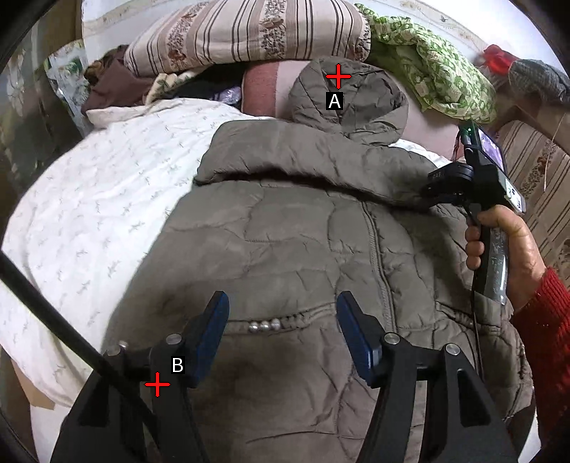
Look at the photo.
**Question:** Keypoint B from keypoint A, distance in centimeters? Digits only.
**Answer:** 59.7

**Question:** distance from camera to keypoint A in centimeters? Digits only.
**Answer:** 41.4

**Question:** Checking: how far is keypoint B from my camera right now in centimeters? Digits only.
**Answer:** 4.9

